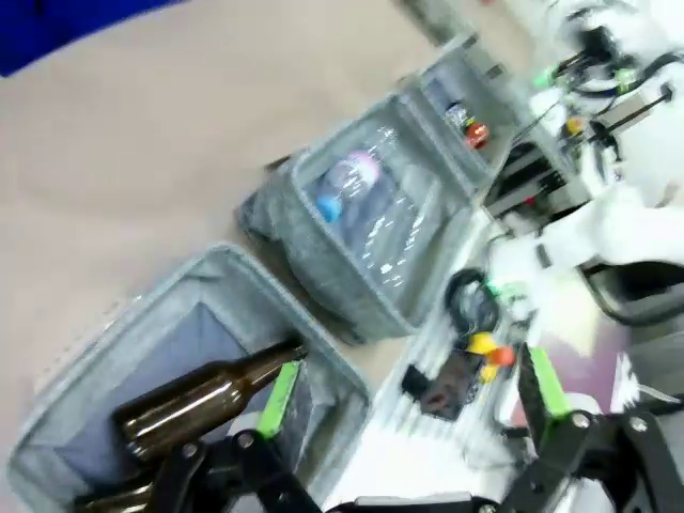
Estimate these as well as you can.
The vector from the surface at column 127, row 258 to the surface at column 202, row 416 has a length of 7 inches.
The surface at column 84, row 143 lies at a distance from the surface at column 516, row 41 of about 87 inches.
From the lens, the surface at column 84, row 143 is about 13 inches away.
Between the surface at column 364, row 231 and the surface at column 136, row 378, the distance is 13 inches.
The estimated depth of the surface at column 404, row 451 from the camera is 24 inches.
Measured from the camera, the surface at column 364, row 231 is 20 inches away.
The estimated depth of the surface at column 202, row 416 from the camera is 11 inches.
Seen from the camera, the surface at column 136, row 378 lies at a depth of 12 inches.
